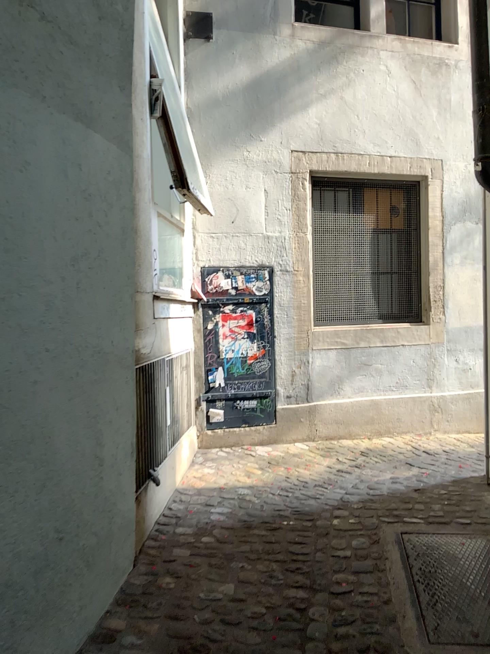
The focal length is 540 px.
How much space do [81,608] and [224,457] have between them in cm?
198

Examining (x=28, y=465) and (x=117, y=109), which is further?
(x=117, y=109)

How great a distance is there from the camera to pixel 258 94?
167 inches

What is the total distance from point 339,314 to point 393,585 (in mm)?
2561

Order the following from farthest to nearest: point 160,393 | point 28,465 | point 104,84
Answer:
point 160,393 > point 104,84 > point 28,465

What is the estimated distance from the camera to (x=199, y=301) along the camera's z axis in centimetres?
416

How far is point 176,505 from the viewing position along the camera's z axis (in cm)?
316

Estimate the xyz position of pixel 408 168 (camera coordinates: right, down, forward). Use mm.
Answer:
(1386, -1334, 4652)

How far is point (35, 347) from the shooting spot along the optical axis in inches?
68.5

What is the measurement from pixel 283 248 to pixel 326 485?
6.13 feet

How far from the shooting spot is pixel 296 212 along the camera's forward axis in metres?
4.37

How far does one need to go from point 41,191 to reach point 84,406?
79 centimetres

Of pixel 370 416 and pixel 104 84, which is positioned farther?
pixel 370 416

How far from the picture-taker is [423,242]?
15.5ft

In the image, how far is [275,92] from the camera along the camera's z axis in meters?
4.30

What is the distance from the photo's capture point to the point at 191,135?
4.11 meters

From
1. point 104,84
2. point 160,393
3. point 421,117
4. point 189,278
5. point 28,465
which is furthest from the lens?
point 421,117

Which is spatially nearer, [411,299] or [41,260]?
[41,260]

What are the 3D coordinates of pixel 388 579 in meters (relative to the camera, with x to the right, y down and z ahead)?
(0.61, 1.10, 2.35)

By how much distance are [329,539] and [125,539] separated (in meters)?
1.03

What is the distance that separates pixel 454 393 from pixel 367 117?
2.47 metres

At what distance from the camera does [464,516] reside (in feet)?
9.65

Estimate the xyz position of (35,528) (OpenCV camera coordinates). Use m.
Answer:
(-0.67, 0.65, 1.73)
